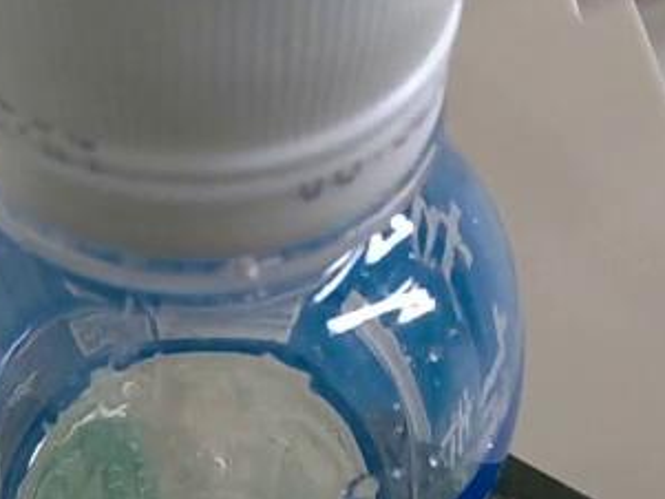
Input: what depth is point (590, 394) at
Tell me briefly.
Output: Somewhere near 71.1 centimeters.
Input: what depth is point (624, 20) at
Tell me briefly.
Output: Somewhere near 71.4 centimeters.
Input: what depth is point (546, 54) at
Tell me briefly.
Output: Somewhere near 73.8 centimeters.
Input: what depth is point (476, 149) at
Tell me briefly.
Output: Somewhere near 76.1 centimeters.
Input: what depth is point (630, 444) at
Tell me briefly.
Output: Somewhere near 68.6 centimeters.
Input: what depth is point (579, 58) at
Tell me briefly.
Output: Somewhere near 72.7 centimeters.
